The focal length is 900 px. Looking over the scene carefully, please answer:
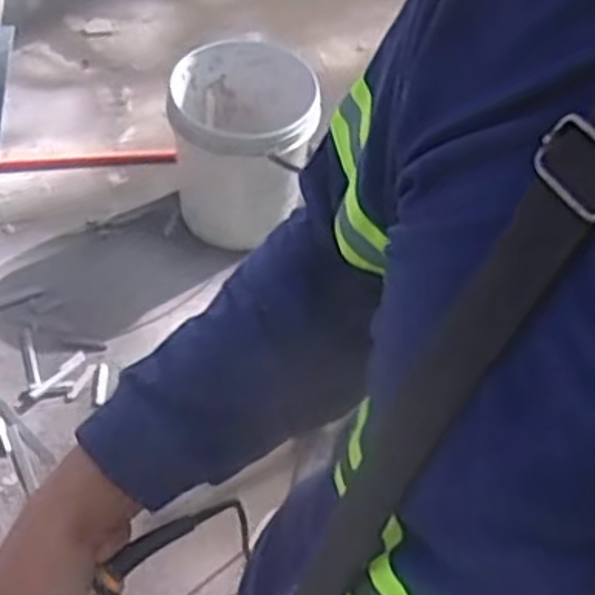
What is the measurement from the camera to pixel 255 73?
1.893 m

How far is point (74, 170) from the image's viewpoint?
6.682 feet

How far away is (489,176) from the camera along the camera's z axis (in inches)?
10.78

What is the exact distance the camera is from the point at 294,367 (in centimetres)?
50.7

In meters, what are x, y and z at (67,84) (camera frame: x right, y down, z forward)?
(-0.575, -0.531, 2.224)

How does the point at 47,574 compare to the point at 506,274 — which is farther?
the point at 47,574

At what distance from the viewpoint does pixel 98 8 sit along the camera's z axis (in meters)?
2.455

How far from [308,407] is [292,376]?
2.4 cm

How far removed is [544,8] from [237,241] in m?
1.615

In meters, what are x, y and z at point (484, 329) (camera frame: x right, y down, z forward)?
(0.055, 0.010, 0.271)

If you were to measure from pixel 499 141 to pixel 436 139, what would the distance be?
3.3 cm

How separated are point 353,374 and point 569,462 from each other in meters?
0.271

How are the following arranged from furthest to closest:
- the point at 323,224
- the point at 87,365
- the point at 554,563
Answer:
the point at 87,365
the point at 323,224
the point at 554,563

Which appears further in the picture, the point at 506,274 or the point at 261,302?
the point at 261,302

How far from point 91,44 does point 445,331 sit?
2.245 meters

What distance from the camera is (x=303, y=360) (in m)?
0.507

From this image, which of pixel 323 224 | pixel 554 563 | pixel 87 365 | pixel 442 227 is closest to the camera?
pixel 554 563

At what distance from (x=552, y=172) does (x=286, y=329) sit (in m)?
0.266

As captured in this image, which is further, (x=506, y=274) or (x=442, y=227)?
(x=442, y=227)

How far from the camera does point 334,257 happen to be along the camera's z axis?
19.35 inches

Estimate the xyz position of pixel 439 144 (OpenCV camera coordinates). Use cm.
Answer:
(4.5, -4.9, 29.6)

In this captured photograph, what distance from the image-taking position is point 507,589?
0.278 metres

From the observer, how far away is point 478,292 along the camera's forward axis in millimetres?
274
